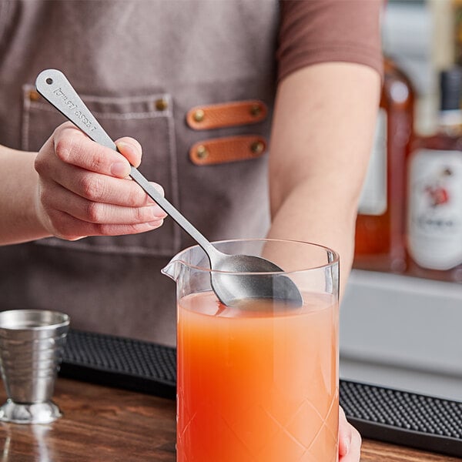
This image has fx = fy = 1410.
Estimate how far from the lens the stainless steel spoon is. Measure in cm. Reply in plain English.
Somewhere near 81.5 cm.
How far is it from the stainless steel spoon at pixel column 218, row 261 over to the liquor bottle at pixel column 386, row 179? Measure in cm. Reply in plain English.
Looks like 77.8 cm.
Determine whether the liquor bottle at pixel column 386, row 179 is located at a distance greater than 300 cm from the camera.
No.
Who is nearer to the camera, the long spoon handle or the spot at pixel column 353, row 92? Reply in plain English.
The long spoon handle is in front.
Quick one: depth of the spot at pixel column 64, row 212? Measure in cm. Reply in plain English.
Roughly 87.5 cm from the viewpoint.
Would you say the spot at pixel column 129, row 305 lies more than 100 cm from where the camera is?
Yes.
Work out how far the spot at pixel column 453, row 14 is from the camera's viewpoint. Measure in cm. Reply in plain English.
Close to 172.5 cm.
